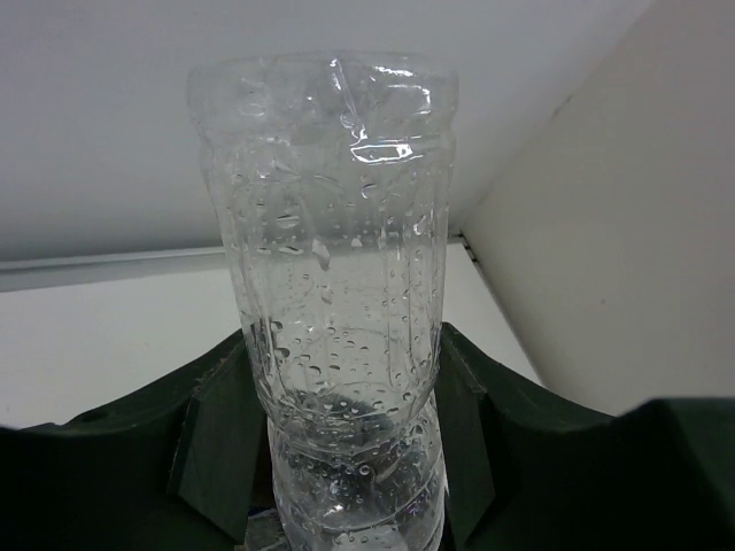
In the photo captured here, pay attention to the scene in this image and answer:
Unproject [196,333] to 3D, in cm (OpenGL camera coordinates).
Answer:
(-21.1, -6.9, -54.1)

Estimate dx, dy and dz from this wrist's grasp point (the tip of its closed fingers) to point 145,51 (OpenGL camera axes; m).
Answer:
(-0.193, 0.217, -0.243)

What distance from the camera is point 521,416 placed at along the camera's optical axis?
71 millimetres

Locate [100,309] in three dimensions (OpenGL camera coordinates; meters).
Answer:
(-0.309, -0.038, -0.508)

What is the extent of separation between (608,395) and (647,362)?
0.291 feet

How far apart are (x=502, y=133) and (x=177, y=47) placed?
48.1cm

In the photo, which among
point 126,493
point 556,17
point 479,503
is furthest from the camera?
point 556,17

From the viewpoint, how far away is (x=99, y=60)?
384mm

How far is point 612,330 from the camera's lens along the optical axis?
2.229 feet

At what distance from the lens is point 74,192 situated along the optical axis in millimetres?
484

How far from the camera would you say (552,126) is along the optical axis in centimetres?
70.3

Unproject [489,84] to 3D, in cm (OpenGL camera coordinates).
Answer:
(15.7, 25.5, -59.5)

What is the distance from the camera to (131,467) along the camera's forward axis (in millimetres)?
61

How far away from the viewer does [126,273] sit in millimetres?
554

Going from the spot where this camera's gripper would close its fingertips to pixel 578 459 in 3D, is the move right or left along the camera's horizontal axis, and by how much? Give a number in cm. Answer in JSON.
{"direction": "right", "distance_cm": 2.9}

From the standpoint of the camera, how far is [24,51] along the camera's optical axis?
1.169 feet

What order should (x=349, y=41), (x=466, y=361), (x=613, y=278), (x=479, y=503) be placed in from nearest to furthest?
1. (x=479, y=503)
2. (x=466, y=361)
3. (x=349, y=41)
4. (x=613, y=278)

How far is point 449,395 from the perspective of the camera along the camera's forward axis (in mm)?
113

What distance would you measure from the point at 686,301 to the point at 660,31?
0.35m

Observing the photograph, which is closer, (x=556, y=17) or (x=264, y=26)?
(x=264, y=26)

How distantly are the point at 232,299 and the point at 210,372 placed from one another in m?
0.51

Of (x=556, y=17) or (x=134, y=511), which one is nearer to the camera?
(x=134, y=511)

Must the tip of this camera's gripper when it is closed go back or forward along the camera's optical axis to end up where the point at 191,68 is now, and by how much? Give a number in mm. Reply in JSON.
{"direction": "forward", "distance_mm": 271}

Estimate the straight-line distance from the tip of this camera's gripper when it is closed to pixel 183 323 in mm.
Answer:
451

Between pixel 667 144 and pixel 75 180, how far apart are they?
71.0 cm

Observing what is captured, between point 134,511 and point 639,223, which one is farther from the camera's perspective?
point 639,223

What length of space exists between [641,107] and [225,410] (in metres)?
0.68
